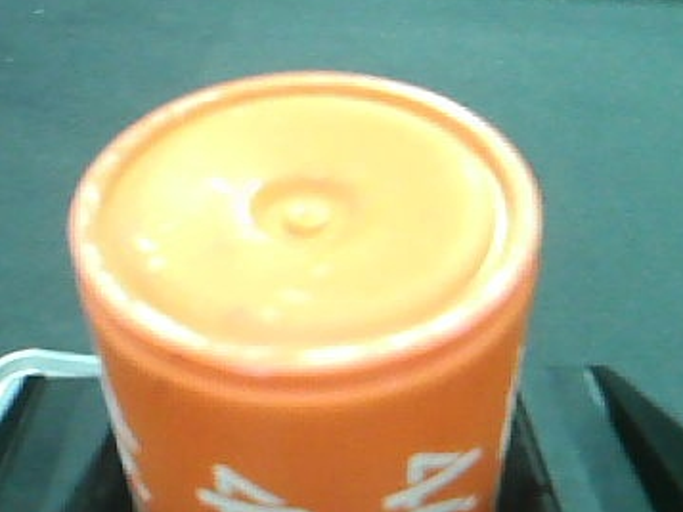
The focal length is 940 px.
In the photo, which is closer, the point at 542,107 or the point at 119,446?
the point at 119,446

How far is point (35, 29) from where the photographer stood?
0.846 meters

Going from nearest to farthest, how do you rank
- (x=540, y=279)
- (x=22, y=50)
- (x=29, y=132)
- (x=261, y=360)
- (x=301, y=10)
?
1. (x=261, y=360)
2. (x=540, y=279)
3. (x=29, y=132)
4. (x=22, y=50)
5. (x=301, y=10)

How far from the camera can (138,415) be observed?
0.279 ft

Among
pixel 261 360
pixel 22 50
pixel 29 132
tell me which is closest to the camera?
pixel 261 360

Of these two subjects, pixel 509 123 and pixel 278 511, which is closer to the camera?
pixel 278 511

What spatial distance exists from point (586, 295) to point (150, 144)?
0.482 m

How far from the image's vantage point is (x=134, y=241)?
0.085 meters

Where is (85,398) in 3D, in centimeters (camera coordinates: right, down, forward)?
(-2.7, 1.5, 10.1)

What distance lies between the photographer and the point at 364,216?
89 mm

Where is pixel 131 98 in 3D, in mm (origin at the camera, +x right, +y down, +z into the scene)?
(-166, -124, 736)

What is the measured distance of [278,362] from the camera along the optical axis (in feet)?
0.250

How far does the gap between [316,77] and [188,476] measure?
4.5 cm

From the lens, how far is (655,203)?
631 mm

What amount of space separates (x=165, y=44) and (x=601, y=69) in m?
0.376

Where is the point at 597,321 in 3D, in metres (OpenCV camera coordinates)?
(0.139, 0.035, 0.529)

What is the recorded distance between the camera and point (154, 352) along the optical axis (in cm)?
7.9

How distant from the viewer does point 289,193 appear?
0.091m

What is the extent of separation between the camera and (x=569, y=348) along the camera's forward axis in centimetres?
51.0

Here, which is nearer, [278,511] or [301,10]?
[278,511]

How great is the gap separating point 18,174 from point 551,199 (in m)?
0.358

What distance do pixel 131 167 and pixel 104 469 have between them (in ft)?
0.096
